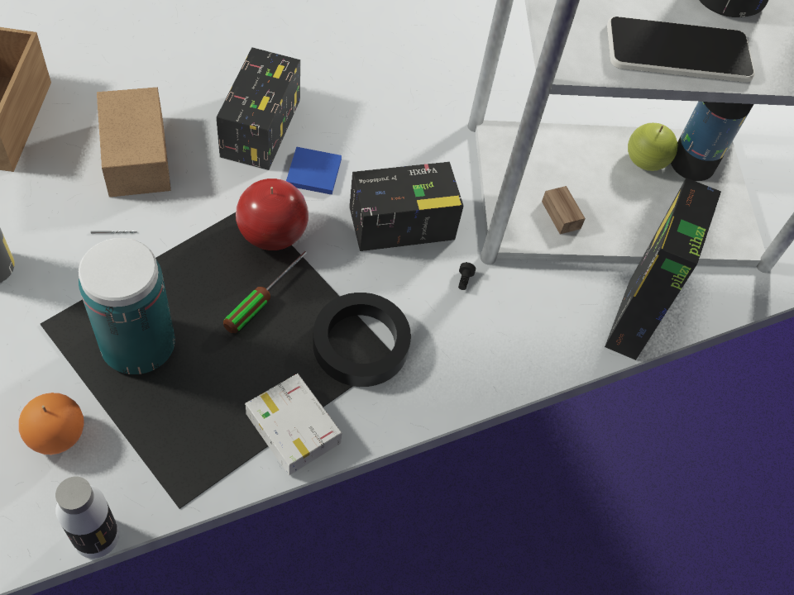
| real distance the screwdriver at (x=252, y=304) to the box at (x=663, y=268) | 44 cm |
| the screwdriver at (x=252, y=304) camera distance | 105 cm |
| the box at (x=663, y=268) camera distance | 94 cm |
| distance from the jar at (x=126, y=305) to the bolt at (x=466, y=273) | 40 cm |
